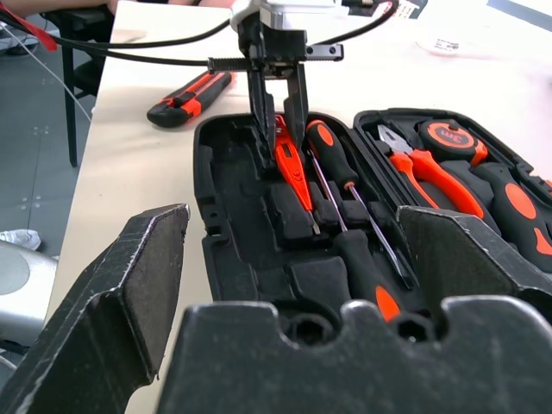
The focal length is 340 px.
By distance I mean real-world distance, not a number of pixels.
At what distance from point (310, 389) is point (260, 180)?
0.784 feet

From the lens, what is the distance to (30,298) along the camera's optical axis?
1.092 ft

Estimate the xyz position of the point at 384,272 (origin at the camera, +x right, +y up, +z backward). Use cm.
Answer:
(7.0, -4.4, -21.6)

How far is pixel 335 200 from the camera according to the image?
25.3 cm

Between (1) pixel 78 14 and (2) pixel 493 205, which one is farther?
(1) pixel 78 14

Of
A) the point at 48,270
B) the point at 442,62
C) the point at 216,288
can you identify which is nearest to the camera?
the point at 216,288

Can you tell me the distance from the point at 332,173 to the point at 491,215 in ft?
0.42

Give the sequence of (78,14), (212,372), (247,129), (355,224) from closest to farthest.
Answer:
1. (212,372)
2. (355,224)
3. (247,129)
4. (78,14)

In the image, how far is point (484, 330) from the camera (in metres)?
0.05

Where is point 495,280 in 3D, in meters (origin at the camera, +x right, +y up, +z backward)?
(0.040, -0.014, -0.061)

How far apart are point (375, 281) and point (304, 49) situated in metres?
0.17

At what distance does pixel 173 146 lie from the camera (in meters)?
0.31

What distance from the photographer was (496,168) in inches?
11.68

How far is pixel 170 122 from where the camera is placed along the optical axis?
321mm

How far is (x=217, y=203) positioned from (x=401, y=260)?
0.13m

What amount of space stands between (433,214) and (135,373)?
7.5 cm

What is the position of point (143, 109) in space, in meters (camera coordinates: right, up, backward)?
(-0.132, 0.095, -0.343)

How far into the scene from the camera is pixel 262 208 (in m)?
0.25

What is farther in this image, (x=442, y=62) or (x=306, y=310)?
(x=442, y=62)

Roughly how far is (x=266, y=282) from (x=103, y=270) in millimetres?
146

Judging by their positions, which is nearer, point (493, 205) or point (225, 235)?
point (225, 235)

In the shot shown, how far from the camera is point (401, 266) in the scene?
22.2cm

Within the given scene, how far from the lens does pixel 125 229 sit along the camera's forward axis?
74 millimetres
